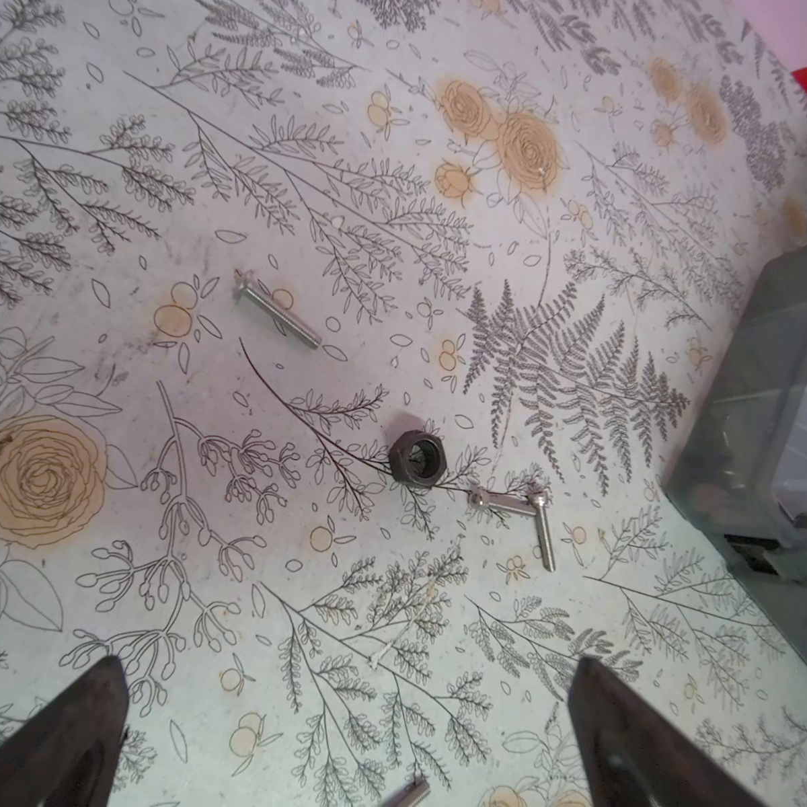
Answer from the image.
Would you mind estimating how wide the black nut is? Around 1.0 in, I'd say.
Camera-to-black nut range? Depth: 7.6 in.
